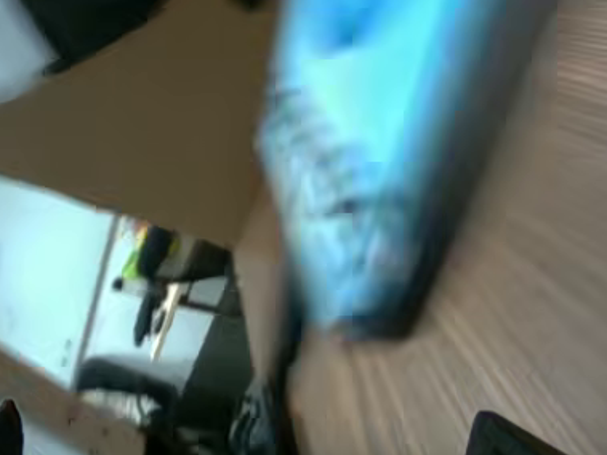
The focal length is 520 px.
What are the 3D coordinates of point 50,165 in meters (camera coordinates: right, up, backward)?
(-0.393, 0.096, -0.771)

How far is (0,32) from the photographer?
0.18m

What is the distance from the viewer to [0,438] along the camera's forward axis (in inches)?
3.16

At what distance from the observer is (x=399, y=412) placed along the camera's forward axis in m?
0.35

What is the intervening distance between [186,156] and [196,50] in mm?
163

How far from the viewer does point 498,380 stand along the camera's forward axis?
28.4 cm

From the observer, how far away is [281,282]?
646mm

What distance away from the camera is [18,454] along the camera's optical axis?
89 millimetres

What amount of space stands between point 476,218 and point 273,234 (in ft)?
1.41

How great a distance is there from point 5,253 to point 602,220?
2786 millimetres

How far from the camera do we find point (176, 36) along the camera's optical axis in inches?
28.65

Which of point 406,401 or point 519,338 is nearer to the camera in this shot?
point 519,338

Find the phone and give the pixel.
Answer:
[410,133]

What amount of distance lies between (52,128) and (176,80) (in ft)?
0.66

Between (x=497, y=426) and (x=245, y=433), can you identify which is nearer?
(x=497, y=426)

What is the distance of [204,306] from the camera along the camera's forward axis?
8.556ft

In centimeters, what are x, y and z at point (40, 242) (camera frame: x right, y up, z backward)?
(-133.2, -7.6, -249.8)

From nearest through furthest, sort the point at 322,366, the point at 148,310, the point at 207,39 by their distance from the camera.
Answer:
the point at 322,366 < the point at 207,39 < the point at 148,310
